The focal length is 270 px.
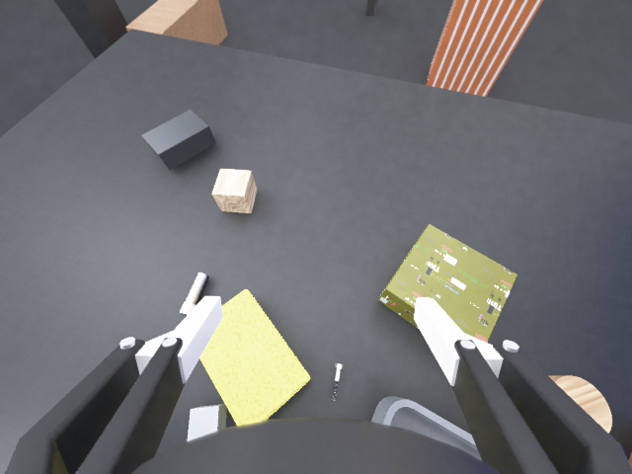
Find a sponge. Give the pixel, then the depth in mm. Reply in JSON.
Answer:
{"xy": [252, 362], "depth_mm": 264}

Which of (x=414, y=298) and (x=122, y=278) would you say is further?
(x=122, y=278)

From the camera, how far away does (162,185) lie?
0.412 metres

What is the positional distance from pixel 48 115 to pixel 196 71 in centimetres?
27.0

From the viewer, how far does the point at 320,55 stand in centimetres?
168.4

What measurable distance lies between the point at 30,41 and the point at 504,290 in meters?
2.883

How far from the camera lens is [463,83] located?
1.462m

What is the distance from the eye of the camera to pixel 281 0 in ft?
6.606

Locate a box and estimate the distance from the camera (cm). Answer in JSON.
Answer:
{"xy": [450, 283], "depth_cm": 28.9}

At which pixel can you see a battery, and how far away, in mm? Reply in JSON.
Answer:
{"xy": [195, 293], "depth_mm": 320}

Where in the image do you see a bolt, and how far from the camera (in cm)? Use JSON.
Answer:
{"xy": [337, 379], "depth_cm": 28.4}

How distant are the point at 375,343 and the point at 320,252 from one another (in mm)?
128

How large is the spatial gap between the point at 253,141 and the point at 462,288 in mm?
374

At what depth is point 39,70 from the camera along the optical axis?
1637 mm

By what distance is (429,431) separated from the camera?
0.872ft

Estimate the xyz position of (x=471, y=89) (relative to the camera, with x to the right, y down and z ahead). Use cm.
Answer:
(84.3, -80.0, 147.5)

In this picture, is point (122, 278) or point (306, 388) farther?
point (122, 278)

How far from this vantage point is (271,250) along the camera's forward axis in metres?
0.360

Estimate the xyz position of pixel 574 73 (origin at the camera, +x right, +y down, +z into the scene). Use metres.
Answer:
(1.500, -0.949, 1.580)

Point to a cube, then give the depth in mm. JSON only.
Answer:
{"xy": [235, 191], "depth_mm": 352}

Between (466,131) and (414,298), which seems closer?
(414,298)

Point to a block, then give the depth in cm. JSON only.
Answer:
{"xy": [206, 420], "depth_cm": 25.2}

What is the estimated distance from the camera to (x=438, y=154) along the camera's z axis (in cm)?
43.6
